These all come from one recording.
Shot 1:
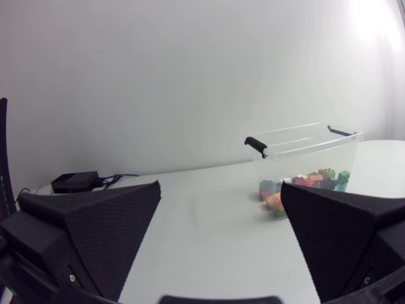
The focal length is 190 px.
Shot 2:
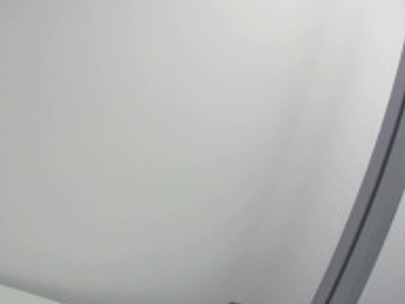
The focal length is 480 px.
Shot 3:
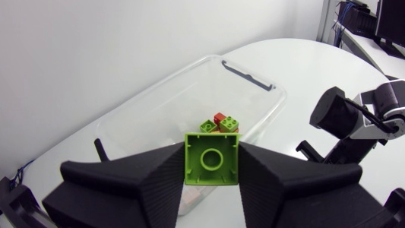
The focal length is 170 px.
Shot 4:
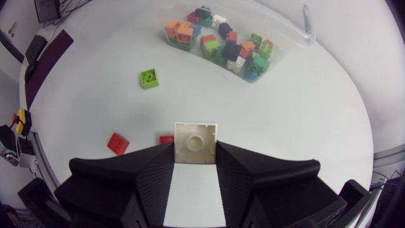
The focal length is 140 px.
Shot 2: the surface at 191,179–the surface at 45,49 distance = 33 cm.
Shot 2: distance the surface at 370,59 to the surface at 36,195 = 72 cm.
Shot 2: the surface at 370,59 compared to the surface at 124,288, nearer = The surface at 124,288.
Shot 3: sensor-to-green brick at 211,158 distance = 10 cm.
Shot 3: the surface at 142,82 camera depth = 56 cm.
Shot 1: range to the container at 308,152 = 33 cm.
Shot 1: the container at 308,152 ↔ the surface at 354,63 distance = 78 cm.
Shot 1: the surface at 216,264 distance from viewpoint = 32 cm.
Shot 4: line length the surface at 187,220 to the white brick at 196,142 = 21 cm.
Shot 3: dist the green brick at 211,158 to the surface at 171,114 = 26 cm.
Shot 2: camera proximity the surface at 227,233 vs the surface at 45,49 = The surface at 45,49.
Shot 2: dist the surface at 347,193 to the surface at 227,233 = 29 cm.
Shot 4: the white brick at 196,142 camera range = 10 cm.
